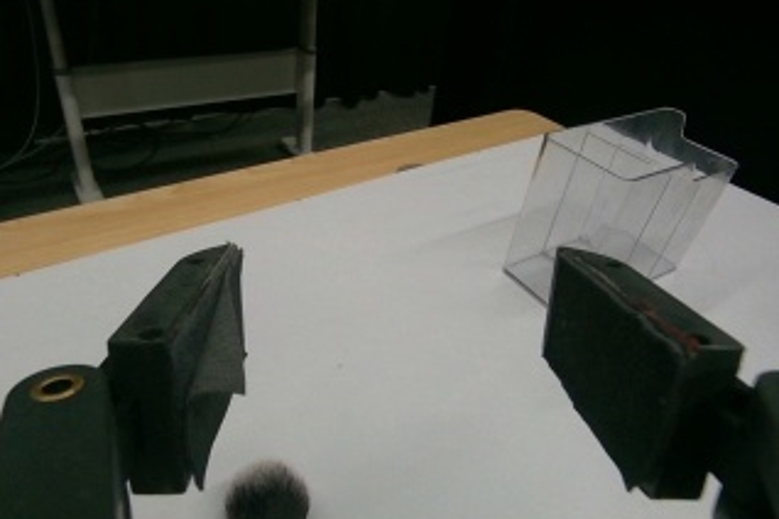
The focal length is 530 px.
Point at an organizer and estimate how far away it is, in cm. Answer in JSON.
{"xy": [618, 199], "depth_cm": 28.6}
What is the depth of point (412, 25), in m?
1.95
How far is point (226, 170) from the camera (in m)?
1.84
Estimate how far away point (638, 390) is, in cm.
7.6
